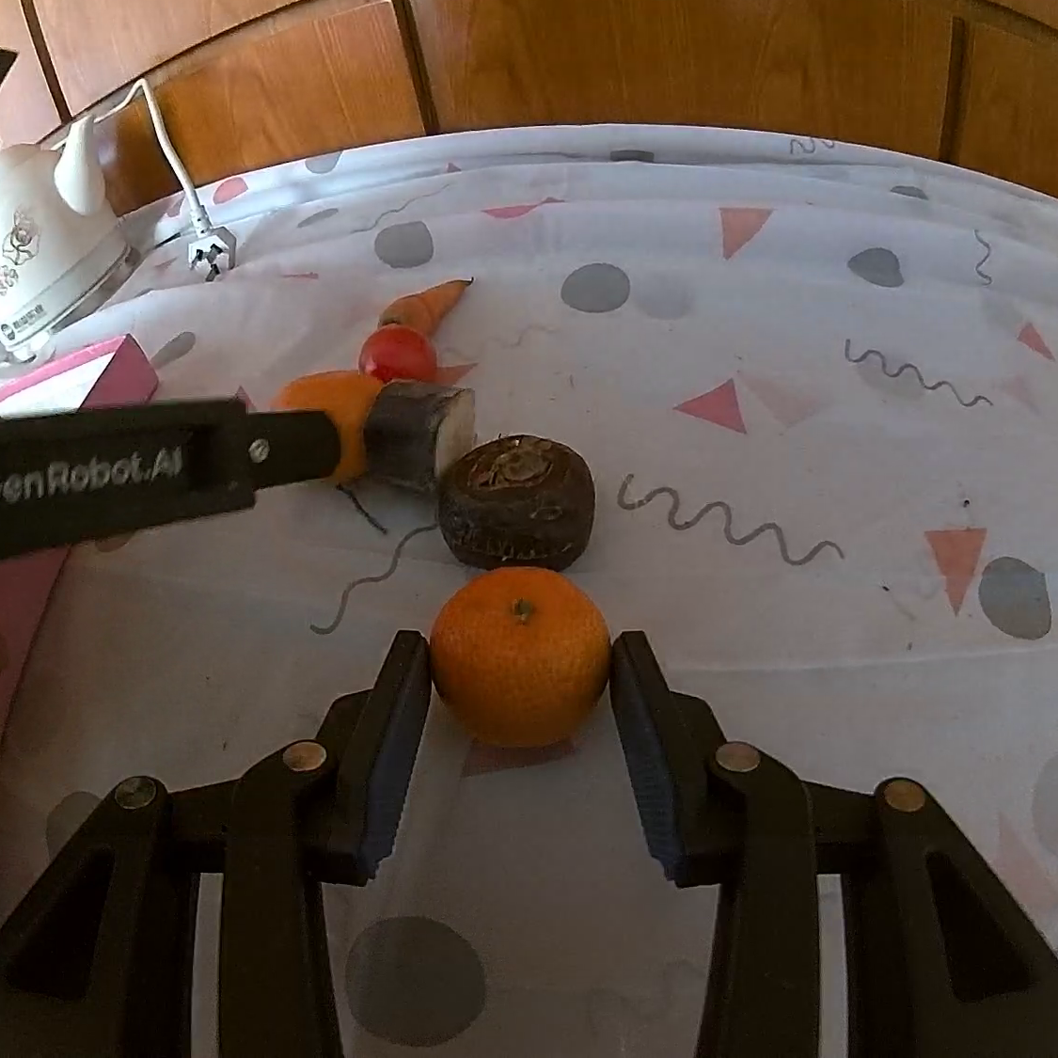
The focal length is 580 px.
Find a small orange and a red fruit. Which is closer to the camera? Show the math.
Small orange: at (518, 643), depth ≈ 10.8 cm
Red fruit: at (398, 351), depth ≈ 19.8 cm
Depths: 10.8 < 19.8
Closer to the camera: small orange
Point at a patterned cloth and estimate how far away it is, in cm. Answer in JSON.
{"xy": [931, 449], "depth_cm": 16.2}
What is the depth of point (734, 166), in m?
0.313
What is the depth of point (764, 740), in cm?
11.5
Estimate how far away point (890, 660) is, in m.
0.121
